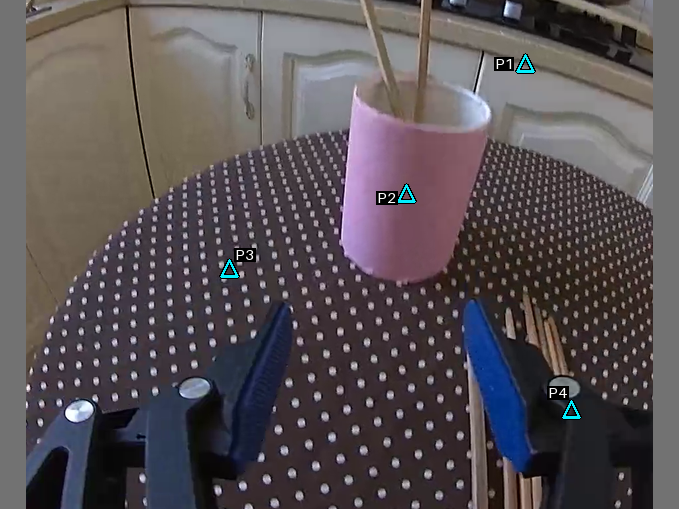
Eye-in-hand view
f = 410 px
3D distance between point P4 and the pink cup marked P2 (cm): 16.7
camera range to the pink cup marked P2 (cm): 22.1
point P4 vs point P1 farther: point P1
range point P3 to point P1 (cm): 53.2
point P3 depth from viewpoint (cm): 26.1
